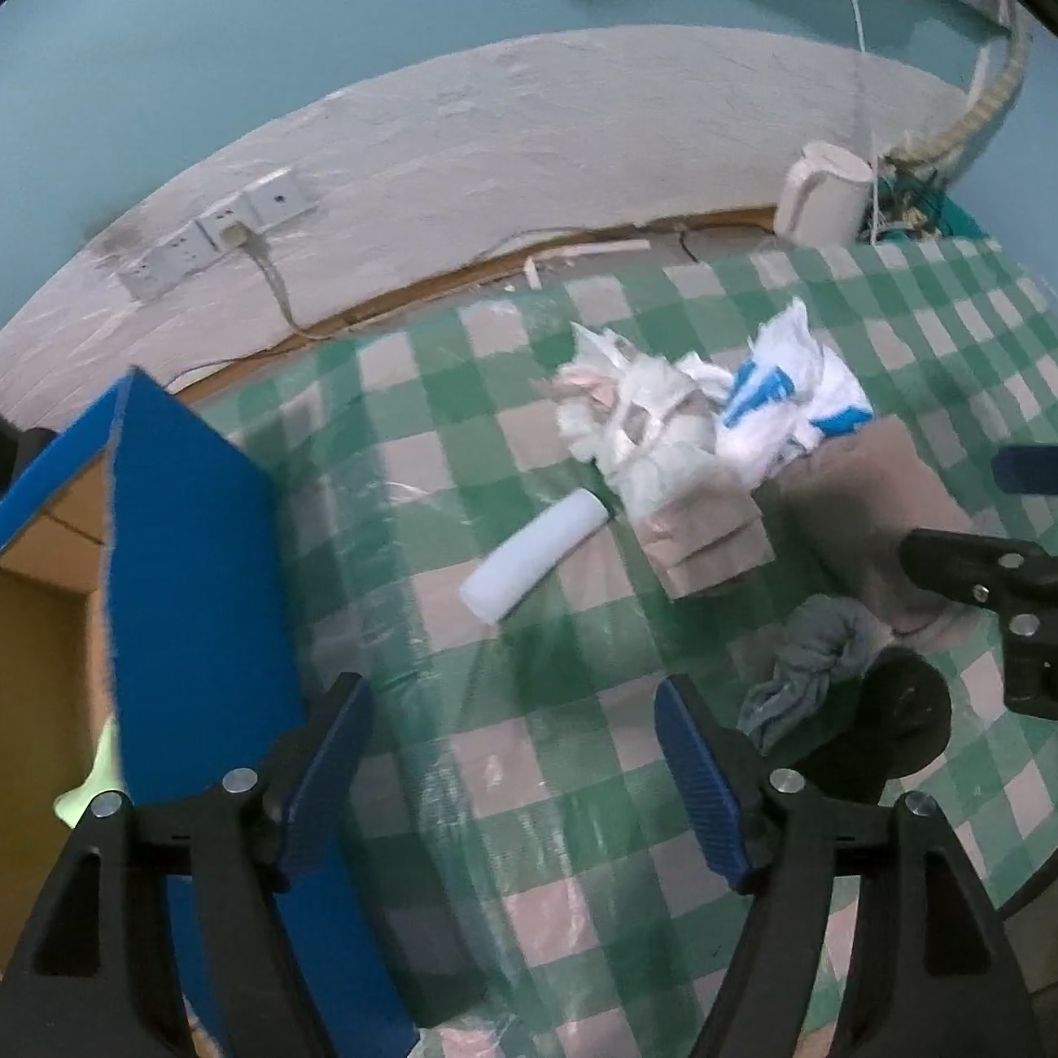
> The box at pixel [118, 582] is fixed in place; which horizontal direction should the pale tube be shifted to reach it? Return JSON.
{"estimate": "left"}
> To reach where the box at pixel [118, 582] sits, must the pale tube move closer to the camera or farther from the camera? Return JSON.
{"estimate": "closer"}
> Is the pale tube too wide for a 0.031 m grip? Return JSON.
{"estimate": false}
